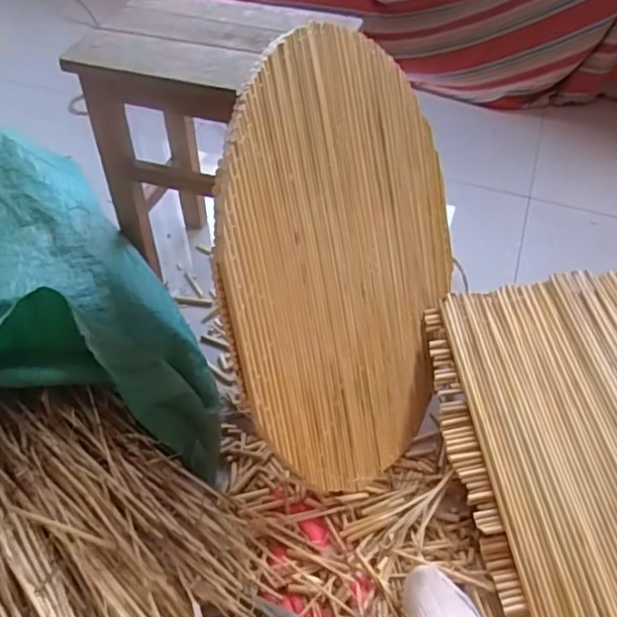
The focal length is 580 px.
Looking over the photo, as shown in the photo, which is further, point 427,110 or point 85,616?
point 427,110

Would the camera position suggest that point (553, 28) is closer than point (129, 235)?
No

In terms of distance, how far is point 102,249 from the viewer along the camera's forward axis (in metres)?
0.916

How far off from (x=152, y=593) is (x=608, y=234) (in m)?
1.133

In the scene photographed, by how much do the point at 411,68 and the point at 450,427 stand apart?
1.140 meters

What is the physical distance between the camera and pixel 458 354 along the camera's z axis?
2.911 ft

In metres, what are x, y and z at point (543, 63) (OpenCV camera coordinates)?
(0.588, -0.610, 1.448)

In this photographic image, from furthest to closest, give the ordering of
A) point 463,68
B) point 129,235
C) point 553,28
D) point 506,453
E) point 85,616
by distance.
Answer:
point 463,68 > point 553,28 > point 129,235 > point 506,453 > point 85,616

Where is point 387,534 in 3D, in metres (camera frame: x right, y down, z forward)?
(0.109, 0.310, 0.794)

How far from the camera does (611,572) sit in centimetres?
74.0

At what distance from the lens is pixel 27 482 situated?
717 millimetres

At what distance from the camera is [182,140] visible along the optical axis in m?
1.051

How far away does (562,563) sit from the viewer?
0.745 metres

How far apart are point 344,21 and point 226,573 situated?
30.33 inches

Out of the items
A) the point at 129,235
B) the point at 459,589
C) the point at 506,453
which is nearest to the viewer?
the point at 459,589

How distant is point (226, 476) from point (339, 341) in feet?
0.940

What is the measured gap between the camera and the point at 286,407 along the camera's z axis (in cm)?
60.9

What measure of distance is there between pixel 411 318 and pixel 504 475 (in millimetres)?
257

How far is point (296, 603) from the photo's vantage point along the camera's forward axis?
28.50 inches

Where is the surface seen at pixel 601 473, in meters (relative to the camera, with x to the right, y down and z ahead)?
(0.404, 0.228, 0.802)

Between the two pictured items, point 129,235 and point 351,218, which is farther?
point 129,235

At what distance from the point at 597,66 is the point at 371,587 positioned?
1.357m

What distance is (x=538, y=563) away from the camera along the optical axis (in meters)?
0.747
